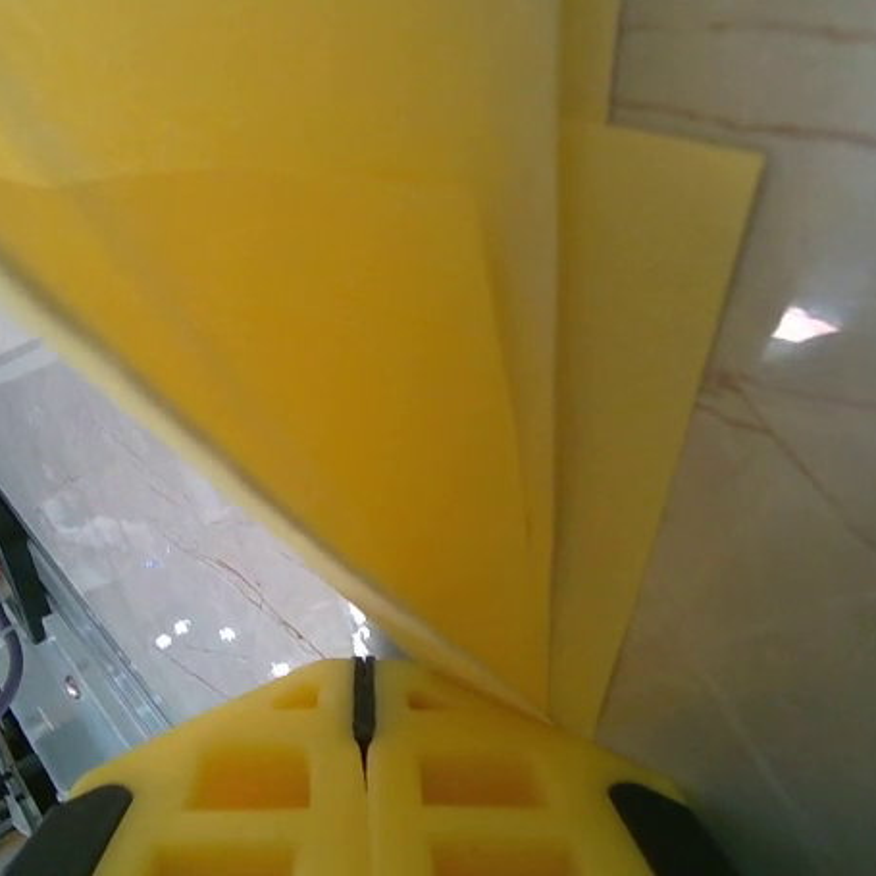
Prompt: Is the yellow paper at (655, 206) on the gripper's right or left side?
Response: right

